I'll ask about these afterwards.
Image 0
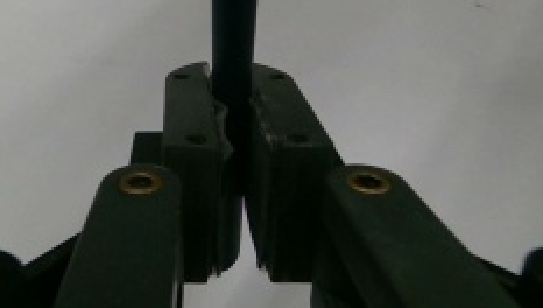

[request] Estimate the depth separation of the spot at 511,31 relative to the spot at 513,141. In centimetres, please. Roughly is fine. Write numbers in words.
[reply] Three centimetres
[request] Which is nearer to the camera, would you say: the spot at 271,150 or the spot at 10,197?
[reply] The spot at 271,150
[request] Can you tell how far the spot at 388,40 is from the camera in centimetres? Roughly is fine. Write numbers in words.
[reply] Twenty centimetres
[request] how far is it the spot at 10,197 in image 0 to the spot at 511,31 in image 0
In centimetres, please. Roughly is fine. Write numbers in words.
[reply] Nineteen centimetres
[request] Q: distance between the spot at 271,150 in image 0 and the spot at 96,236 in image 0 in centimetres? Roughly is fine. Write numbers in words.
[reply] Three centimetres
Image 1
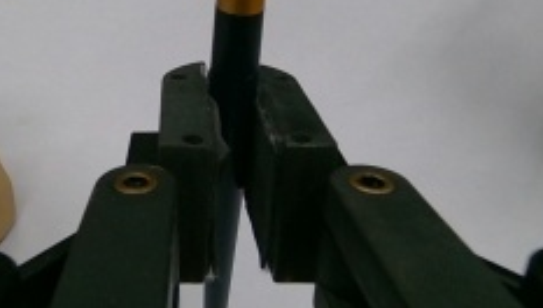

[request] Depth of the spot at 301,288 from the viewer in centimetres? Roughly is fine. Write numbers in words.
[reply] Twenty centimetres
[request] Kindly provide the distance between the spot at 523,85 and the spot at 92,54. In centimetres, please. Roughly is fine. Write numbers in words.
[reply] Twenty-five centimetres
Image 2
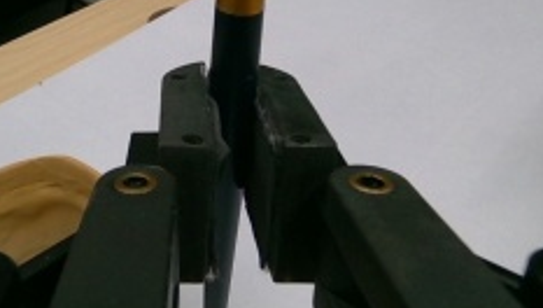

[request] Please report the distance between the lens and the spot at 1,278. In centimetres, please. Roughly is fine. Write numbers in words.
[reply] Six centimetres
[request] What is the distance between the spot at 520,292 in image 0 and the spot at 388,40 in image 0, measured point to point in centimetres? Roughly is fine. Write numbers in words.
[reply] Fourteen centimetres
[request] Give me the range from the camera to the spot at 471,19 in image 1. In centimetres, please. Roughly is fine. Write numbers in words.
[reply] Thirty-six centimetres
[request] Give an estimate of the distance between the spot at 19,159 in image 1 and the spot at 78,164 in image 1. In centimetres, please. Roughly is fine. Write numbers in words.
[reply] Three centimetres
